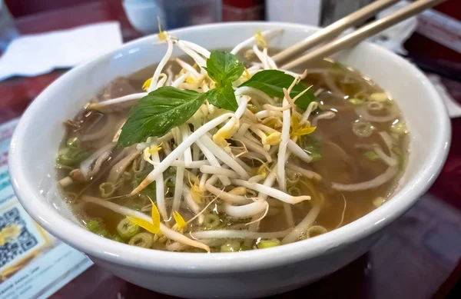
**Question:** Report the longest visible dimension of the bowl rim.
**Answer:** approximately 0.163 metres

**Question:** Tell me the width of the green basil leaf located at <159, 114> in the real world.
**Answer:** approximately 0.020 metres

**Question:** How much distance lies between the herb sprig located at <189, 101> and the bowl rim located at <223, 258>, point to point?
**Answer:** approximately 0.095 metres

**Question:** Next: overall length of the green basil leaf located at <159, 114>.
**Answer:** approximately 0.049 metres

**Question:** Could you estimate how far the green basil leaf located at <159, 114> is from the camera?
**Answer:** approximately 0.295 metres

